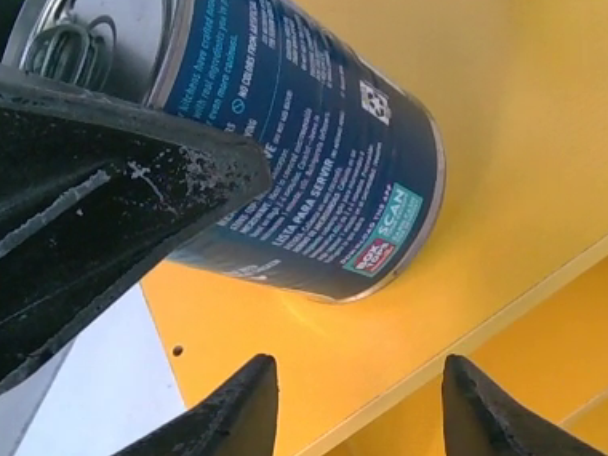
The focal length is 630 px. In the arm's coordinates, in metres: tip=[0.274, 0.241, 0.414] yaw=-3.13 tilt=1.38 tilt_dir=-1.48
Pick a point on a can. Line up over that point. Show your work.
Can: at (141, 12)
Where the gripper would land: (429, 429)
Gap right in the image ≈ -0.027 m
Gap up in the image ≈ 0.065 m
Image right, in the arm's axes = (cos(yaw), sin(yaw)) = (cos(-3.13), sin(-3.13)) = (-1.000, -0.012)
Image up, in the arm's axes = (-sin(yaw), cos(yaw)) = (0.012, -1.000)
Move = gap right × image right + gap up × image up = -0.027 × (-1.000, -0.012) + 0.065 × (0.012, -1.000) = (0.028, -0.065) m
Goal = tip + move = (0.274, 0.241) + (0.028, -0.065) = (0.302, 0.176) m
Length of the move = √(0.028² + (-0.065)²) = 0.071 m
Already lined up (within 0.02 m)? 0.071 ≥ 0.02, so no
